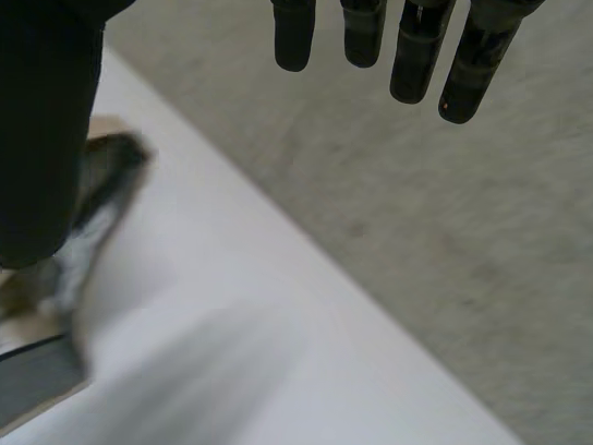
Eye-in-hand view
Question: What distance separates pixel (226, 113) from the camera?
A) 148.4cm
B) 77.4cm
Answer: B

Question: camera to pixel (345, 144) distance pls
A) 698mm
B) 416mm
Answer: A

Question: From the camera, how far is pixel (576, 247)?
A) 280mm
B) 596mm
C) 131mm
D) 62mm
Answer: B

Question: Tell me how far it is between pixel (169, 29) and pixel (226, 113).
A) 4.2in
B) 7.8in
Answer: B

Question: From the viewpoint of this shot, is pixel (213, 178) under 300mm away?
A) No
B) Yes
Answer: A

